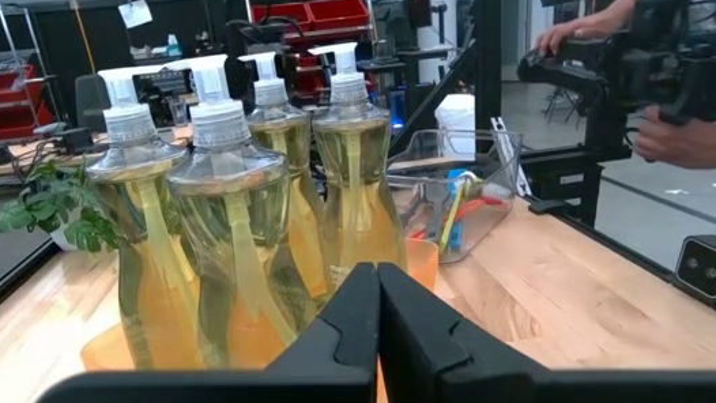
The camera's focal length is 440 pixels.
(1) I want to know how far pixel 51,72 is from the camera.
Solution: 4.393 metres
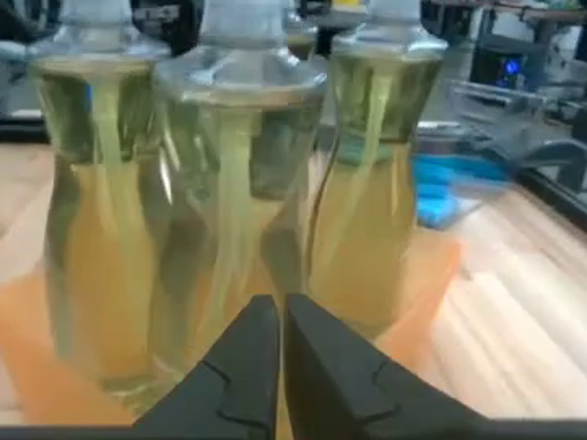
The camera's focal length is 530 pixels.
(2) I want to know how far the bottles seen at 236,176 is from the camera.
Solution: 0.185 metres
